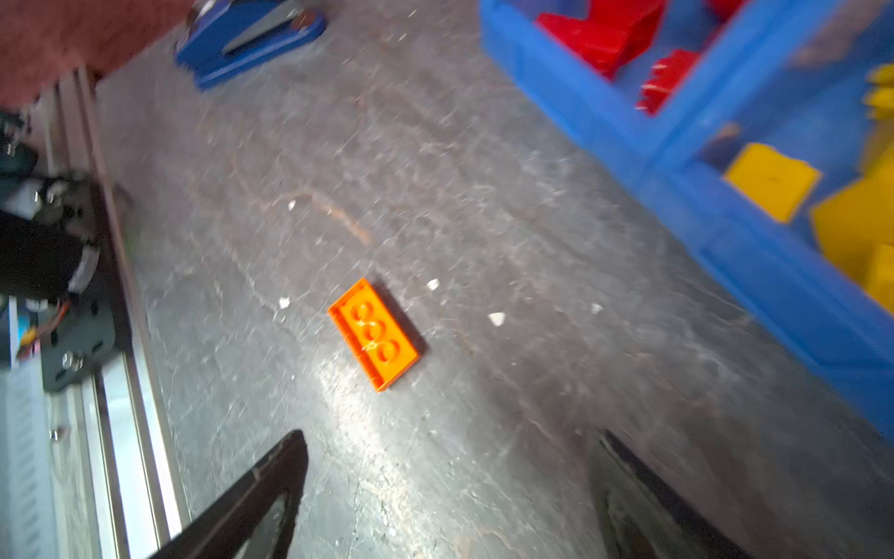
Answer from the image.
To separate the yellow brick @ (774,179) from the gripper, is it good advice to move the yellow brick @ (774,179) toward the camera image's left?
Answer: no
If the yellow brick @ (774,179) is dragged toward the oblong orange lego @ (386,354), which side of the yellow brick @ (774,179) trails, right or left?
Answer: right
